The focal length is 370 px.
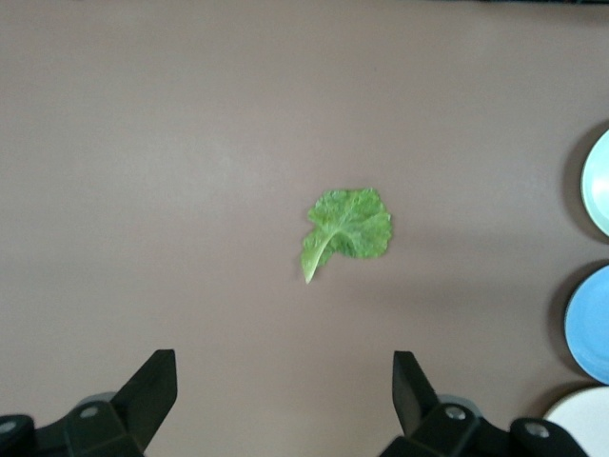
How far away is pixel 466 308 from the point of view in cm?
58.8

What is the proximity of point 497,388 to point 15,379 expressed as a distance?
818 millimetres

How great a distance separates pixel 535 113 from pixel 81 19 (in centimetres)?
73.0

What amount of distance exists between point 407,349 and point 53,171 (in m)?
0.65

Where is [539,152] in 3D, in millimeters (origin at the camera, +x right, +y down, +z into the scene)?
(358, -123, 565)

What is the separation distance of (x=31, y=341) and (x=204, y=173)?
0.42 metres

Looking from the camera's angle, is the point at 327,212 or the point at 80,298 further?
the point at 80,298

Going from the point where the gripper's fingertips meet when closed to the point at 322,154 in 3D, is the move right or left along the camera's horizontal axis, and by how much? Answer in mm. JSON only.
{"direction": "right", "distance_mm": 33}

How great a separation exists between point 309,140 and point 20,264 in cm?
53.2

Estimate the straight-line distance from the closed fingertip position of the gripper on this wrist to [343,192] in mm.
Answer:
440

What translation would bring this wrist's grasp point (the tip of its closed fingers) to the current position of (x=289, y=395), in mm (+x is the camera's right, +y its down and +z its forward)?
(-19, 210, 450)

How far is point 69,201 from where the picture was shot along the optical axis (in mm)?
609

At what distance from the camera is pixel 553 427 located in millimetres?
96

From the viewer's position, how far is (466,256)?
1.911ft

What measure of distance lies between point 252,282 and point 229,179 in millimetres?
171

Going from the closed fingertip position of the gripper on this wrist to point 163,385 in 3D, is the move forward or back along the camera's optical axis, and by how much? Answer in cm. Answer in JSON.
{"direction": "back", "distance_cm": 2.7}

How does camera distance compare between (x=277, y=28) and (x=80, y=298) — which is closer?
(x=277, y=28)

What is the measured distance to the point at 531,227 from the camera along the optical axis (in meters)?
0.57

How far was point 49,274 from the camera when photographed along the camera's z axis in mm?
621

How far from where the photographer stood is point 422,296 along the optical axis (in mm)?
591

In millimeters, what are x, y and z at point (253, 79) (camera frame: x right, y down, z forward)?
(-85, -241, 579)

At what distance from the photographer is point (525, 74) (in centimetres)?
55.8

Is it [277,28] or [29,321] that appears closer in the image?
[277,28]

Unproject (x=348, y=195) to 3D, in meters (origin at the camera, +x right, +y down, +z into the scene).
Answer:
(0.065, -0.058, 0.579)

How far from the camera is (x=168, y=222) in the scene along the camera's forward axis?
603 mm
